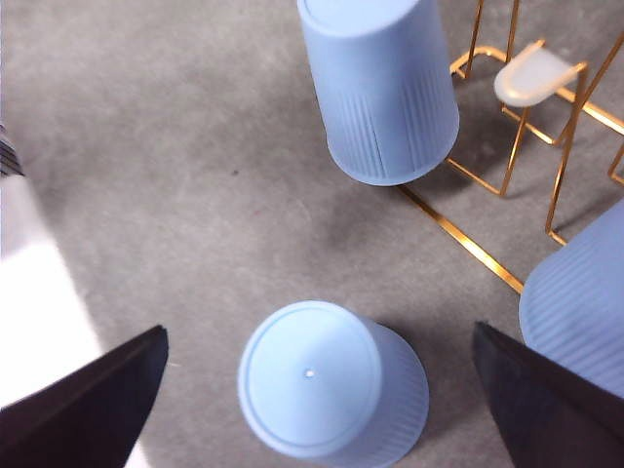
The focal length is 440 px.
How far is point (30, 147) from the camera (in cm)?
42.0
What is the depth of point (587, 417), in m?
0.076
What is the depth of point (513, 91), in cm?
15.4
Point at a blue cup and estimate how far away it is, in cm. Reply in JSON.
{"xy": [377, 56], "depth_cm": 18.4}
